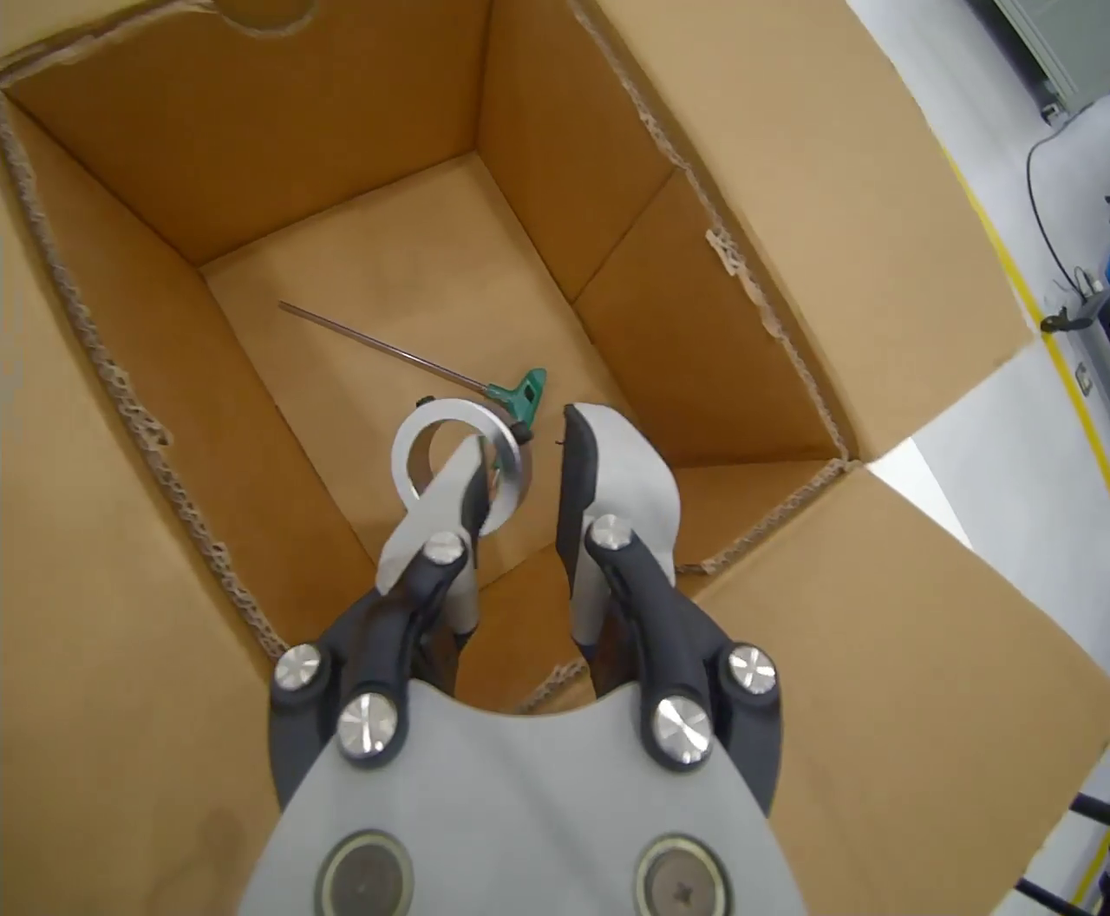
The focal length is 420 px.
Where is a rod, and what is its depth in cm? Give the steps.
Pixel: (287, 306)
Opposite edges: (278, 302), (487, 390)
Apparent size = sqrt((487 - 278)^2 + (390 - 302)^2) = 227 px
Actual size: about 14.9 cm
Distance from the camera = focal length * actual size / apparent size = 420 * 14.9 / 227 = 27.6 cm
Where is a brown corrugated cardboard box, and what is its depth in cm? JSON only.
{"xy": [653, 201], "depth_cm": 19.4}
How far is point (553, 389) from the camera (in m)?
0.308
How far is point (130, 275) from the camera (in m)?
0.170
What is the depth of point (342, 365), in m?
0.276
